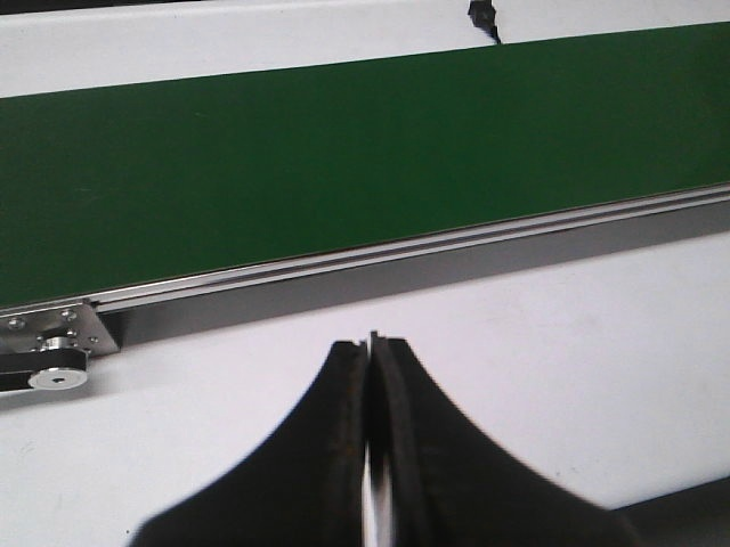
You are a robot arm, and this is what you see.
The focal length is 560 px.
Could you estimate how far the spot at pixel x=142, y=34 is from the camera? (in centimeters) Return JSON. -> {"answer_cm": 49.6}
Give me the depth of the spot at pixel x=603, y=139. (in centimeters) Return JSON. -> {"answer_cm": 37.5}
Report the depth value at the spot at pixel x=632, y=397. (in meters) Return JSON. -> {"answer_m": 0.357}
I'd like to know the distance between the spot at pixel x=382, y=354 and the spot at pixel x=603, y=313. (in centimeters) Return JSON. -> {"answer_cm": 31.8}
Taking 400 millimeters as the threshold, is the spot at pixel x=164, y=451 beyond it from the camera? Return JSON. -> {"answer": false}
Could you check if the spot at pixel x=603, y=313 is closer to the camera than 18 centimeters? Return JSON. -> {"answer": false}
